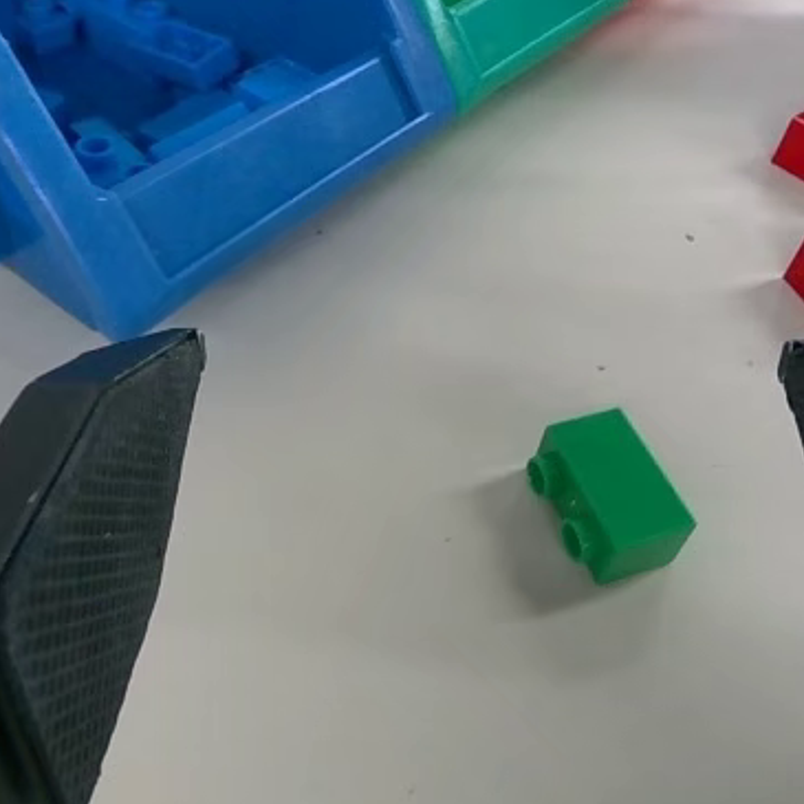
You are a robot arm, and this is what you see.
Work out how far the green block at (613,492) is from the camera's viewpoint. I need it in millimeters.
About 171 millimeters

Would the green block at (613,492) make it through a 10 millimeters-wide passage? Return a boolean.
False

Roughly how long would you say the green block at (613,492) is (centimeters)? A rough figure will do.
About 3 centimeters

